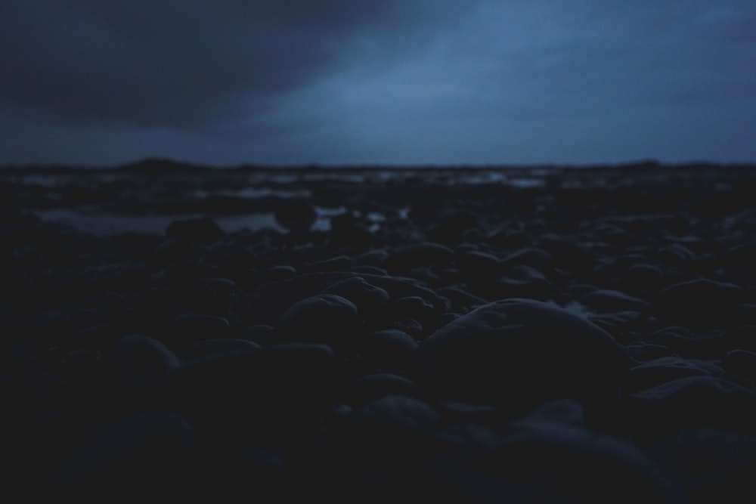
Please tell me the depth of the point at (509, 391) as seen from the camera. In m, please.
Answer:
The depth is 0.553 m.
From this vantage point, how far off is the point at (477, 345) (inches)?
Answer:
The point at (477, 345) sits about 23.3 in away.
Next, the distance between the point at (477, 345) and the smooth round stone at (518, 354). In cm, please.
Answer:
Looks like 4.5 cm.
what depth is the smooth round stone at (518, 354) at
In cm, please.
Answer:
Looks like 57.7 cm.
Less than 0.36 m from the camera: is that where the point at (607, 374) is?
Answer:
no
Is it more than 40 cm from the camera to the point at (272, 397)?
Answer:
yes
